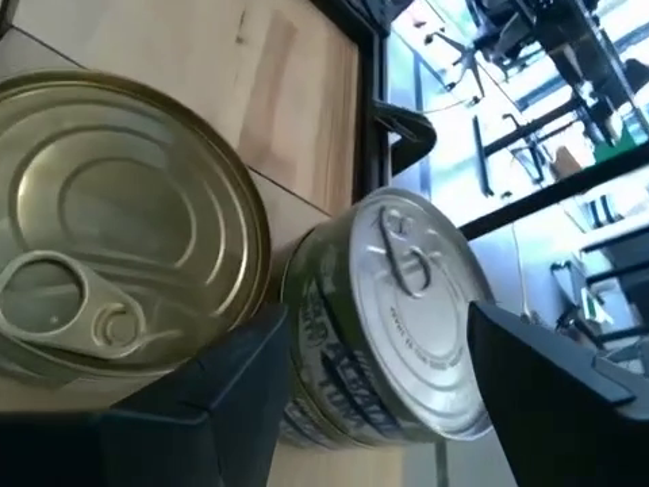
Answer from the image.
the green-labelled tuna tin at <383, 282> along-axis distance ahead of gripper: 0.02 m
